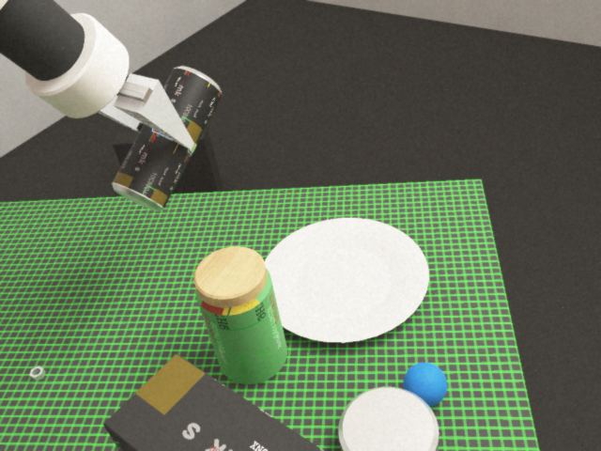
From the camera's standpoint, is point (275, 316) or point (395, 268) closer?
point (275, 316)

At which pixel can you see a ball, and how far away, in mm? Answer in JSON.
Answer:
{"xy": [426, 382], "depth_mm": 561}

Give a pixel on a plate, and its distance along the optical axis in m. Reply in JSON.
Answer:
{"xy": [346, 279], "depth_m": 0.712}

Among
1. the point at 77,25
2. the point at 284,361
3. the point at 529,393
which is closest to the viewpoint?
the point at 77,25

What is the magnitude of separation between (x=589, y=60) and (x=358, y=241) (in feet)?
8.146

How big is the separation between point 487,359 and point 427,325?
7.0 centimetres

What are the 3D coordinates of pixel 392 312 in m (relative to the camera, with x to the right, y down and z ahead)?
(0.096, 0.091, 0.658)

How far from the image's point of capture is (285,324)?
660 millimetres

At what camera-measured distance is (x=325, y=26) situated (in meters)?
3.382

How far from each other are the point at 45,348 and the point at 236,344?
0.831ft

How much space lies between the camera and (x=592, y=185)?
217.5cm

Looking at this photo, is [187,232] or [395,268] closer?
[395,268]

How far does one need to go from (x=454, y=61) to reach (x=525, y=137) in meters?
0.674

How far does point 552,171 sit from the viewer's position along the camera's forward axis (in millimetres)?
2257

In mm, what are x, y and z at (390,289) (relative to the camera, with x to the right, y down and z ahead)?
(98, 71, 692)

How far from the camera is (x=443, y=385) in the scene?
56.6 centimetres

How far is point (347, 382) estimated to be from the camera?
61.5cm

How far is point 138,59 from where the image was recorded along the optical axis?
3265mm

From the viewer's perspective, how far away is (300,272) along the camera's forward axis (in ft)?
2.392
